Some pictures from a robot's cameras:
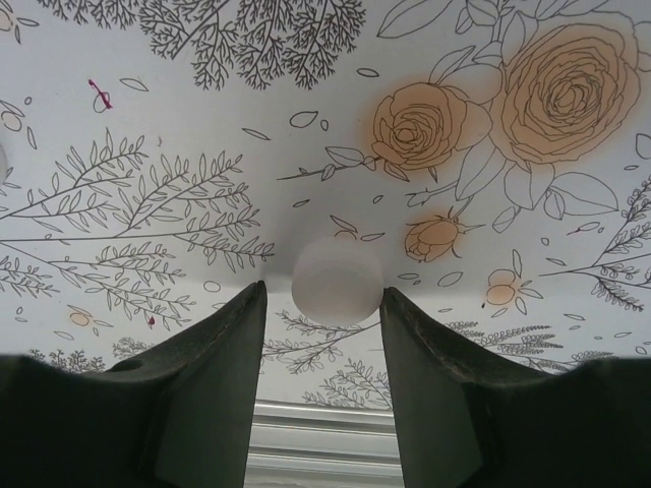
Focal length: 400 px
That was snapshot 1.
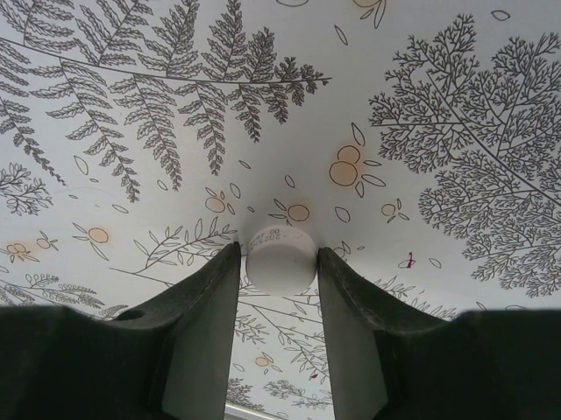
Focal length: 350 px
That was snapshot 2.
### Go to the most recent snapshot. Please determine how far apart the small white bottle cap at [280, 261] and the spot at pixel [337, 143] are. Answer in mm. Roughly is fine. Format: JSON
{"answer_mm": 50}

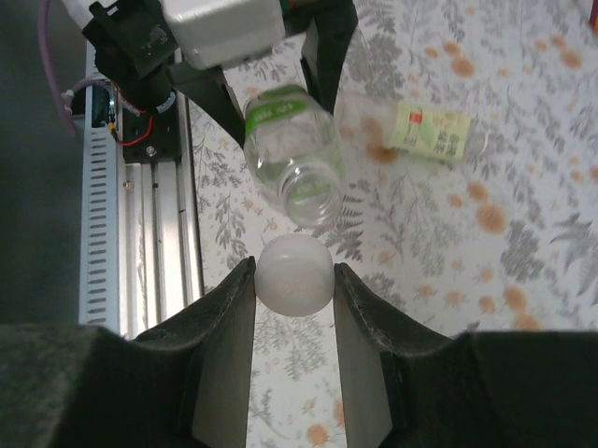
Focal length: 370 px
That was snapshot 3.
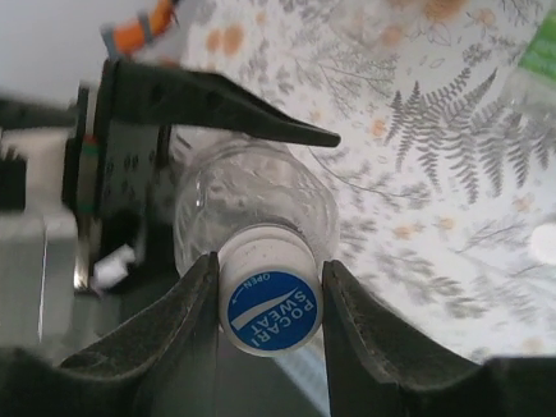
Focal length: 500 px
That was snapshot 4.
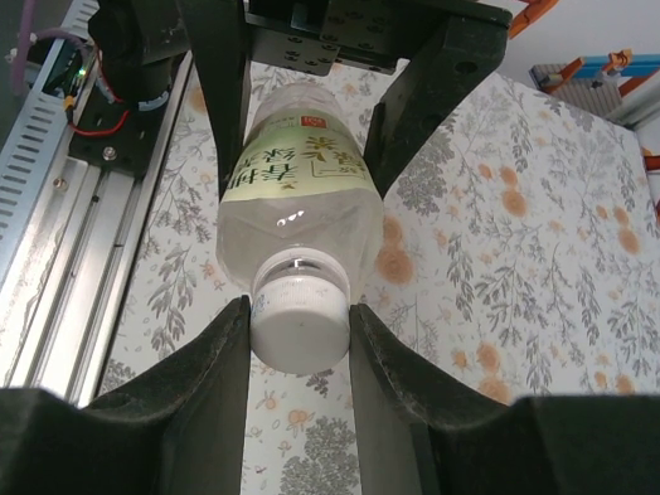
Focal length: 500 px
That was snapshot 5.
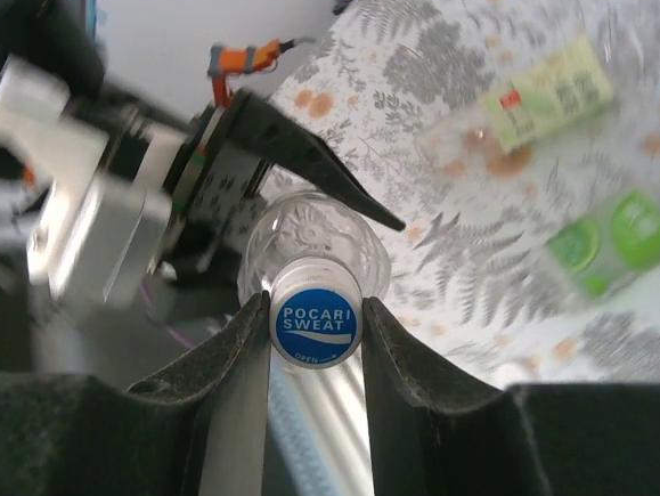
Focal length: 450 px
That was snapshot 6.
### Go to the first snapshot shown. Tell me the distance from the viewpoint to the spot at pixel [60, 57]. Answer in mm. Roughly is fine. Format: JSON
{"answer_mm": 110}

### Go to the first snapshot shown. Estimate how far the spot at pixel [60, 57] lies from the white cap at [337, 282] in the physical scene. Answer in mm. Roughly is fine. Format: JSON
{"answer_mm": 106}

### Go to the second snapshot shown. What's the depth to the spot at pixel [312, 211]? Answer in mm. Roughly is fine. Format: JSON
{"answer_mm": 140}

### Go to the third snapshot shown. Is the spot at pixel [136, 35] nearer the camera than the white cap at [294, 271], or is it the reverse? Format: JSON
{"answer": "white cap at [294, 271]"}

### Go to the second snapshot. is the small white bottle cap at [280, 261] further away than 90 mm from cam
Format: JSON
{"answer": true}

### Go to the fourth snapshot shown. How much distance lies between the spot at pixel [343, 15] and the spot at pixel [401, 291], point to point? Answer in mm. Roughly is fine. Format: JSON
{"answer_mm": 266}

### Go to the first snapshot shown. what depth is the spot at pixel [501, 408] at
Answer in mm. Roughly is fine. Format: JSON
{"answer_mm": 49}

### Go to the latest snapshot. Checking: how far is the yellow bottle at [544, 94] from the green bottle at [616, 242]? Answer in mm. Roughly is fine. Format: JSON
{"answer_mm": 149}

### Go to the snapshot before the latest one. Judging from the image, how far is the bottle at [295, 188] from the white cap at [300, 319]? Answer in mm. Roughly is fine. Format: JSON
{"answer_mm": 59}

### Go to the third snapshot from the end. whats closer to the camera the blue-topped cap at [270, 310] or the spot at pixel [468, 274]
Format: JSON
{"answer": "blue-topped cap at [270, 310]"}

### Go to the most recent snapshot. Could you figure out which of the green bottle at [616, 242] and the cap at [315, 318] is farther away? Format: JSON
{"answer": "green bottle"}

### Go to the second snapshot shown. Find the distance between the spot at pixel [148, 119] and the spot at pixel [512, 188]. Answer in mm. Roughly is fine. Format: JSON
{"answer_mm": 138}

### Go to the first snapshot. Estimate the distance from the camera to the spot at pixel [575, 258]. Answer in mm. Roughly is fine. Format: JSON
{"answer_mm": 141}

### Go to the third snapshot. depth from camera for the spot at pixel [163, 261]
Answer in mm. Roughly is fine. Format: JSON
{"answer_mm": 425}

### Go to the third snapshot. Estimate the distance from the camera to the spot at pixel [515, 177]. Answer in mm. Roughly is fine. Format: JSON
{"answer_mm": 518}

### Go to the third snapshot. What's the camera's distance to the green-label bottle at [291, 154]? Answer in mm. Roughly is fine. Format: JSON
{"answer_mm": 202}

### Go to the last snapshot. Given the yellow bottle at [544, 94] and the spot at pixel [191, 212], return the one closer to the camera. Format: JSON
{"answer": "spot at pixel [191, 212]"}

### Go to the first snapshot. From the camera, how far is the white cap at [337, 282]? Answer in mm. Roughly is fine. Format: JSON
{"answer_mm": 139}

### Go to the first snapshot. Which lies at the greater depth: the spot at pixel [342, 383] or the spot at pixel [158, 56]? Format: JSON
{"answer": "spot at pixel [342, 383]"}

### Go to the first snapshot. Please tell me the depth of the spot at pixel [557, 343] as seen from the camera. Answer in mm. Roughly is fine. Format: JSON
{"answer_mm": 165}

